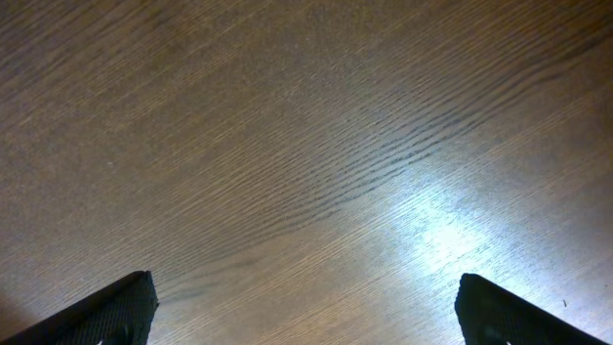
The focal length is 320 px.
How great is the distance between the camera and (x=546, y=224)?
27.7cm

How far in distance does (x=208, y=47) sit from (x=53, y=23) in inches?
3.50

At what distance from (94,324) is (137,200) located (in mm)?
171

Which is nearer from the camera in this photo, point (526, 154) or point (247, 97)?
point (247, 97)

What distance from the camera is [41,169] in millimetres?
207

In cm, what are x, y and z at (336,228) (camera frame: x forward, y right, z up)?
(25.1, 2.3, -4.4)

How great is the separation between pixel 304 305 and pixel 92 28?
0.824 feet

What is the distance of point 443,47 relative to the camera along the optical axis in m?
0.217

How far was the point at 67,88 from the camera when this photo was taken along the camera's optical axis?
19.4 centimetres

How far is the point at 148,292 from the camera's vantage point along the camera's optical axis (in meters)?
0.092

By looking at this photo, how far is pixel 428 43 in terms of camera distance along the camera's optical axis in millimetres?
214

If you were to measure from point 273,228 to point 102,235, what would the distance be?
0.124 m

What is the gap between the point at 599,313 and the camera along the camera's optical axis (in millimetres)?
323

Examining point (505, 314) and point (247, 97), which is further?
point (247, 97)

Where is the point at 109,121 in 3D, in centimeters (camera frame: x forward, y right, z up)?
(20.3, -12.8, 3.3)

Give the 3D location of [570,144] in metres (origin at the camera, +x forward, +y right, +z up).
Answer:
(0.255, 0.212, 0.023)

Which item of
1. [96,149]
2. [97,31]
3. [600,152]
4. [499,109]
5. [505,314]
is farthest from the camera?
[600,152]

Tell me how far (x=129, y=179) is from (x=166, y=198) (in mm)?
28

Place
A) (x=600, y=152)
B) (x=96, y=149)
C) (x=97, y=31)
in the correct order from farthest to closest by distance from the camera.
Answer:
(x=600, y=152) > (x=96, y=149) > (x=97, y=31)

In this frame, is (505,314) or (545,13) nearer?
(505,314)

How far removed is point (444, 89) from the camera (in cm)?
22.6

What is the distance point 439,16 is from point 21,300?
36.5 cm

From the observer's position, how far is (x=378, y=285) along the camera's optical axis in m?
0.275
